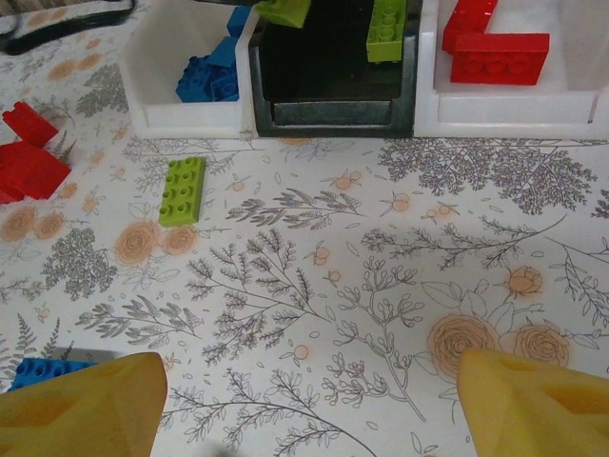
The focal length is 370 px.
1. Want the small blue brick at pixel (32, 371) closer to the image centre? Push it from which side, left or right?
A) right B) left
B
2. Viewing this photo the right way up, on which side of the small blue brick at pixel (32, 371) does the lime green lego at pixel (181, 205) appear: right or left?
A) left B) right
B
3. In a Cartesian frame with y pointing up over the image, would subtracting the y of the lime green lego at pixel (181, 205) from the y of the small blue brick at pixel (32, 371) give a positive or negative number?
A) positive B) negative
B
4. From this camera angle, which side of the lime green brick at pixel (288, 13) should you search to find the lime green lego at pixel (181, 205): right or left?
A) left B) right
A
